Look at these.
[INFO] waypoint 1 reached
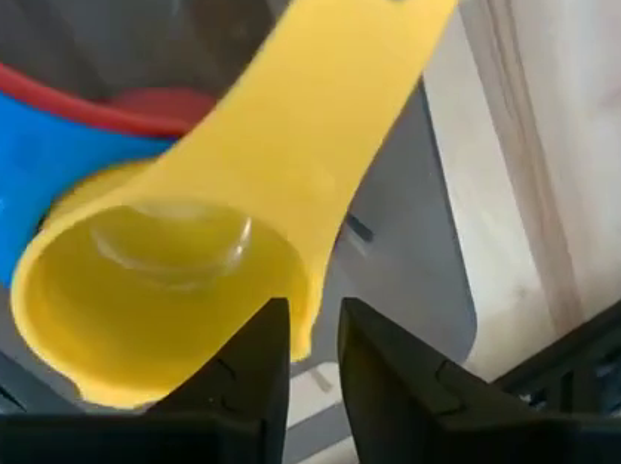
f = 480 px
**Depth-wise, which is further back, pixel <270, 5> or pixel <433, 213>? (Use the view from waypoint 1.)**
pixel <433, 213>

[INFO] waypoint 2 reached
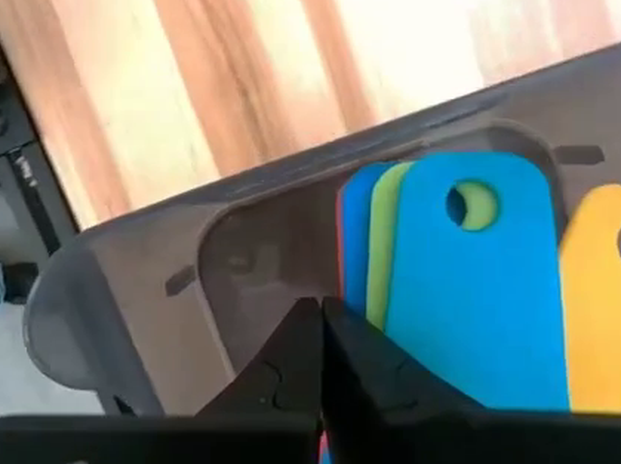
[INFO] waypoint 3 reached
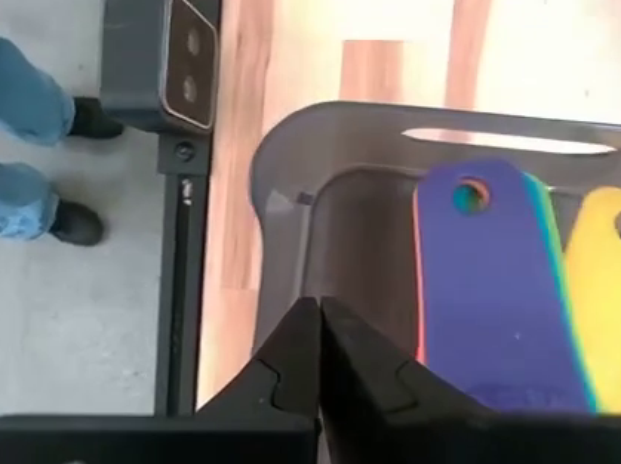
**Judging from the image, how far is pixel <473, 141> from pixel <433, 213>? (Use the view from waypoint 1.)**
37 millimeters

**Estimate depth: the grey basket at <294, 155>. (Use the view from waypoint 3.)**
149 millimeters

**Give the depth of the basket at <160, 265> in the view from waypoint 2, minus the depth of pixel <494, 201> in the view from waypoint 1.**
-73 millimeters

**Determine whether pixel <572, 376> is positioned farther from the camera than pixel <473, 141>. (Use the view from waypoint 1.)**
yes

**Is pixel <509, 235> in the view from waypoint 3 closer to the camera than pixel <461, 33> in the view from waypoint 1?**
yes

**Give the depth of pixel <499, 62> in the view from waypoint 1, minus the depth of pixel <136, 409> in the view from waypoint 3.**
-881 millimeters

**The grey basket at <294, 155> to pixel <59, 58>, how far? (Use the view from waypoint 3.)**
1186 millimeters

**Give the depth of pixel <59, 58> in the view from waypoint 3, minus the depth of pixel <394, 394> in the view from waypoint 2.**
1034 millimeters

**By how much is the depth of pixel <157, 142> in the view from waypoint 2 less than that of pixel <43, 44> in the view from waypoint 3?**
945 millimeters

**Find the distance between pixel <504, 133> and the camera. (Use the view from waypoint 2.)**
154 millimeters

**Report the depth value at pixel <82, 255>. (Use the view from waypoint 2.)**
165 millimeters

